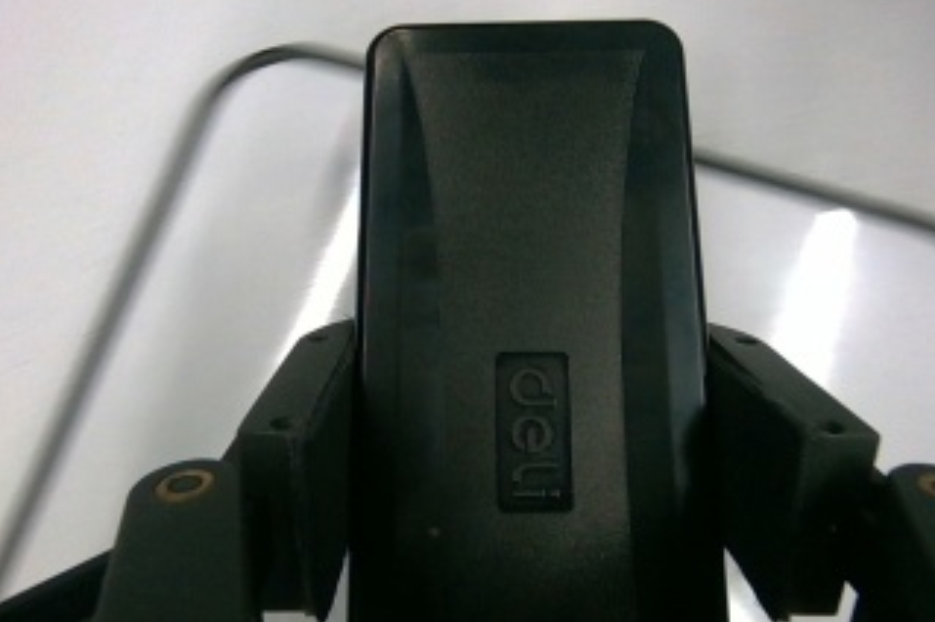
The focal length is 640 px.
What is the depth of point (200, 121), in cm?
13.5
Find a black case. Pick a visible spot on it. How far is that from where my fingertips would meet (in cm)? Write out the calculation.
Where the fingertips would meet: pixel (523, 371), depth ≈ 11.4 cm
Black case: pixel (540, 555), depth ≈ 7.6 cm
Forward = object depth − fingertip depth = 7.6 − 11.4 = -3.8 cm
Right of the fingertips ≈ -0.1 cm
Down from the fingertips ≈ 2.0 cm
Total distance = √(forward² + right² + down²) = √((-3.8)² + (-0.1)² + 2.0²) = 4.3 cm
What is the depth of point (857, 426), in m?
0.06
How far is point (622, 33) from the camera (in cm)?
8.8
